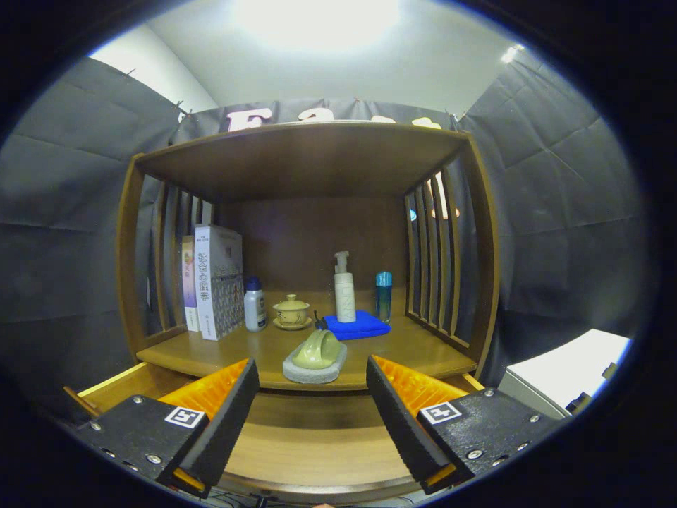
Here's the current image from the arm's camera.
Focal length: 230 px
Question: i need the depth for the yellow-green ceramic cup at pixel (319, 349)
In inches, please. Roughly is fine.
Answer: 10 inches.

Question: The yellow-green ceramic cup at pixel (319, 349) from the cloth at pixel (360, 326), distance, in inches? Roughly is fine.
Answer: 8 inches.

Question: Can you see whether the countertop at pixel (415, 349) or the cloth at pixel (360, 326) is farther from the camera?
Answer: The cloth.

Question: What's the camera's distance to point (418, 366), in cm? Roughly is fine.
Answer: 28 centimetres.

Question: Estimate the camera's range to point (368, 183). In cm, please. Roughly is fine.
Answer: 51 centimetres.

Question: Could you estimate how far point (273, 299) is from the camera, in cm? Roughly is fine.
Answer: 58 centimetres.

